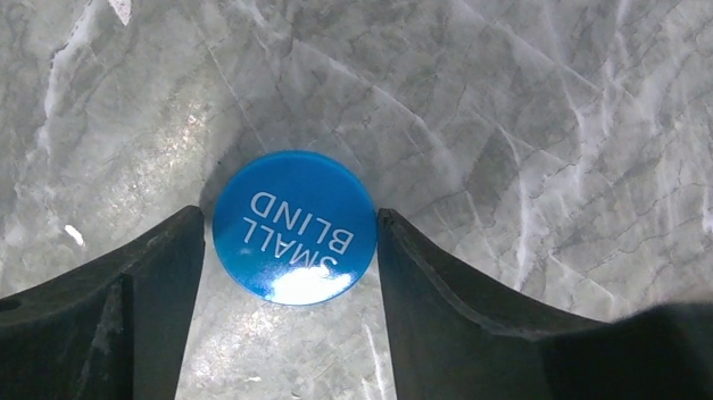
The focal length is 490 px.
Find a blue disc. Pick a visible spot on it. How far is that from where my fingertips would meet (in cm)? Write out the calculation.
Where the fingertips would meet: at (287, 217), depth ≈ 14.9 cm
Blue disc: at (296, 228), depth ≈ 13.8 cm
Forward = object depth - fingertip depth = 13.8 - 14.9 = -1.1 cm
Right of the fingertips ≈ 0.3 cm
Down from the fingertips ≈ 0.2 cm
Straight-line distance = sqrt(forward^2 + right^2 + down^2) = sqrt((-1.1)^2 + 0.3^2 + 0.2^2) = 1.2 cm
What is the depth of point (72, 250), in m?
0.16
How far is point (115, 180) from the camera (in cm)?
15.3
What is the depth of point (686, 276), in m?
0.15
